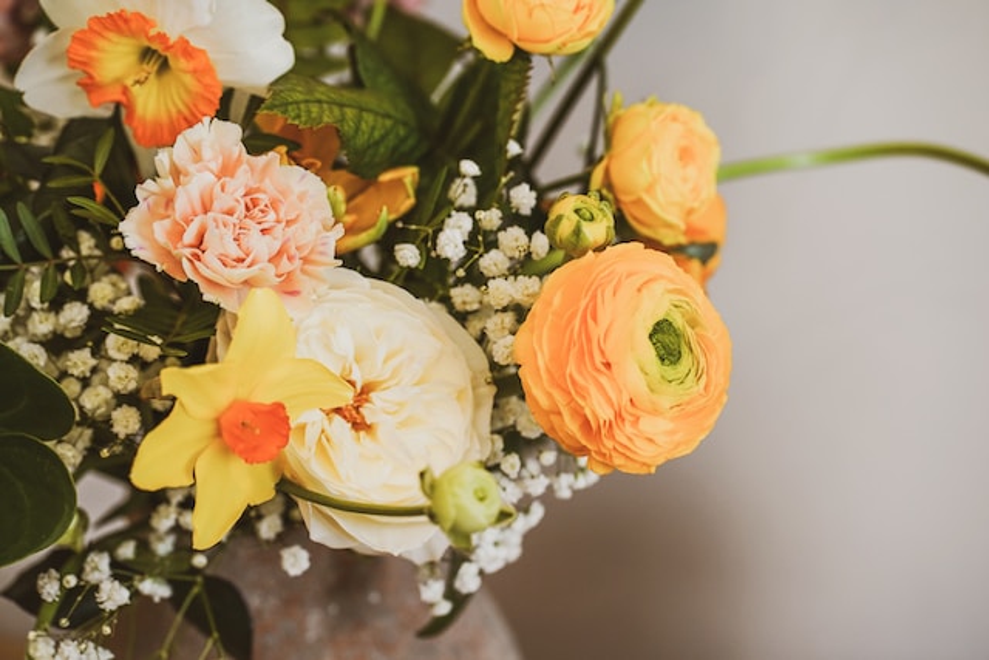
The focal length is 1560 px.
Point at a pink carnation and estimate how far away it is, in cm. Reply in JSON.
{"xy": [232, 218], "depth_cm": 43.8}
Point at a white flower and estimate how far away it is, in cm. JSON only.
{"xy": [387, 411], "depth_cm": 45.7}
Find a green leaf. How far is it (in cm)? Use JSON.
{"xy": [354, 121], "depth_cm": 49.8}
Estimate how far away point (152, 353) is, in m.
0.473
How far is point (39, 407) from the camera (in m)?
0.459
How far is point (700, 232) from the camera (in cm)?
56.1
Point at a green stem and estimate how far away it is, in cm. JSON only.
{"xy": [348, 503], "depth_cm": 44.2}
